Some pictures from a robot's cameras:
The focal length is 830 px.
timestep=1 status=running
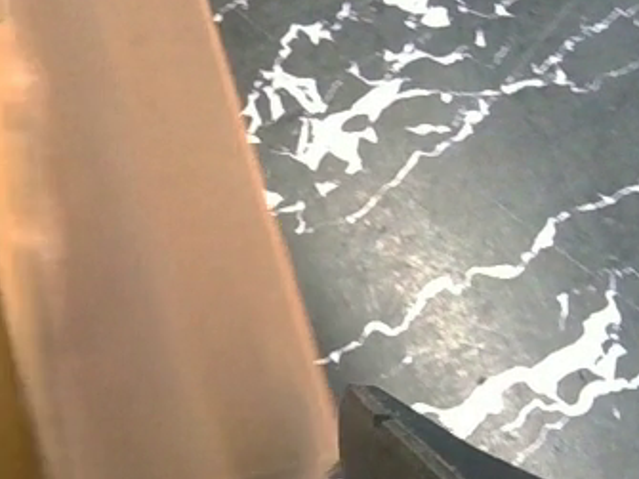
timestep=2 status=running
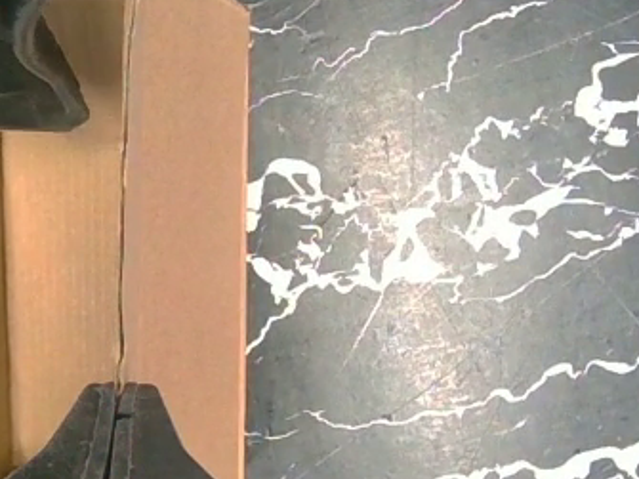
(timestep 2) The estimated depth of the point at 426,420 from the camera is 32.6 centimeters.
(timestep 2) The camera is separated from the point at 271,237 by 31.9 centimeters.
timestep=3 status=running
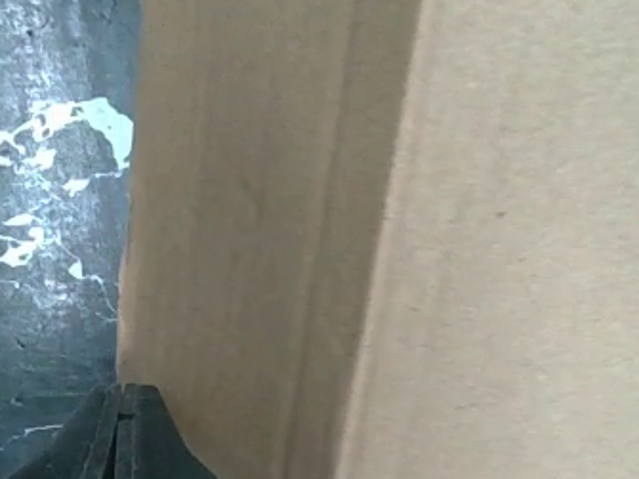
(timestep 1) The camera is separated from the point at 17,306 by 26.0 centimeters.
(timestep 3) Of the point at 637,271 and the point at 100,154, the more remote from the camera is the point at 100,154.
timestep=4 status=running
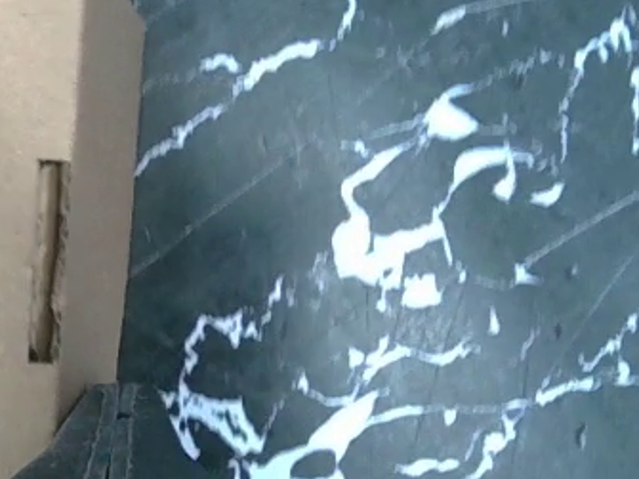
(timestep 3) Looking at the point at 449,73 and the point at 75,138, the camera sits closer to the point at 449,73.
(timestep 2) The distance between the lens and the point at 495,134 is 32.0 centimeters.
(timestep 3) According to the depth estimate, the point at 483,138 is 12.0 centimeters from the camera.
